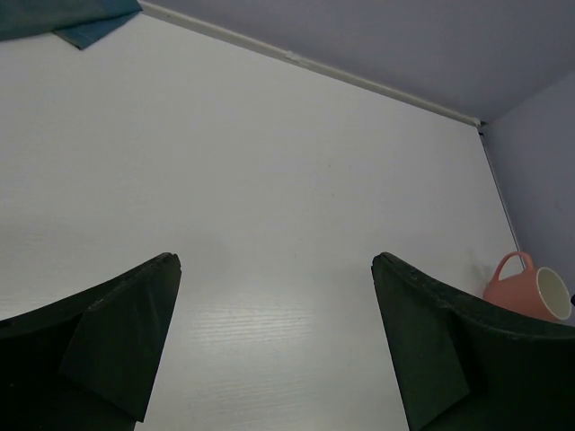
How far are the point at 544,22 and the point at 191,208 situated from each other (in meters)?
0.681

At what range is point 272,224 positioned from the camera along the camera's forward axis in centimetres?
45.9

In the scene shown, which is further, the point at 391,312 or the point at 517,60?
the point at 517,60

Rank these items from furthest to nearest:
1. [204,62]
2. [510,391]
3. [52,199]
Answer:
[204,62], [52,199], [510,391]

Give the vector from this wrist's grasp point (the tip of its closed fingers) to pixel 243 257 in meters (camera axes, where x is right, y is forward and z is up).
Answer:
(-0.051, 0.273, -0.028)

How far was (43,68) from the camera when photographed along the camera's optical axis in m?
0.397

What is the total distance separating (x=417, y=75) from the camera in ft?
2.310

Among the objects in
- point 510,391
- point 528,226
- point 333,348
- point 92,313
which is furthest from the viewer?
point 528,226

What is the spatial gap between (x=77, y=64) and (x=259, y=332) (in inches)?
15.19

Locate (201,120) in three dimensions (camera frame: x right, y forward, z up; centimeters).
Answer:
(-11.8, 47.0, 13.4)

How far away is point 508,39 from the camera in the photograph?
2.091 feet

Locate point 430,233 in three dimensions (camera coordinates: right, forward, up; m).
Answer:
(0.242, 0.602, -0.021)

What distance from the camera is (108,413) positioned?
93 mm

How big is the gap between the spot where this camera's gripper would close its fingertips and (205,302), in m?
0.259

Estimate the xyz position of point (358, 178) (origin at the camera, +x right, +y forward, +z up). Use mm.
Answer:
(110, 567, 69)

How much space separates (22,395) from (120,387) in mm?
38

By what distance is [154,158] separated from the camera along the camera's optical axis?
417 millimetres

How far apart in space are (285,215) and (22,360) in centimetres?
41.4

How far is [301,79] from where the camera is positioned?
0.599 metres

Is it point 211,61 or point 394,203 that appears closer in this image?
point 211,61

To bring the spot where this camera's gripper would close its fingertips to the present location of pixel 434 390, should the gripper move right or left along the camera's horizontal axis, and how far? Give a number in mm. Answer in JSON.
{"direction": "right", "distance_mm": 43}

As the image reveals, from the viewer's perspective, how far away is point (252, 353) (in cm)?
38.6

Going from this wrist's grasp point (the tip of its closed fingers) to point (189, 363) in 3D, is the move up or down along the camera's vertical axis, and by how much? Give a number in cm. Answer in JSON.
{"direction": "down", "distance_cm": 12.7}

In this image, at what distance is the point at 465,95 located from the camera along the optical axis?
771 millimetres

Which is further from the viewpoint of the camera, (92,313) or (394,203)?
(394,203)

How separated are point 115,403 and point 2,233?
31.4 cm

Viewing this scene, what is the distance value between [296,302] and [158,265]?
12.64 inches
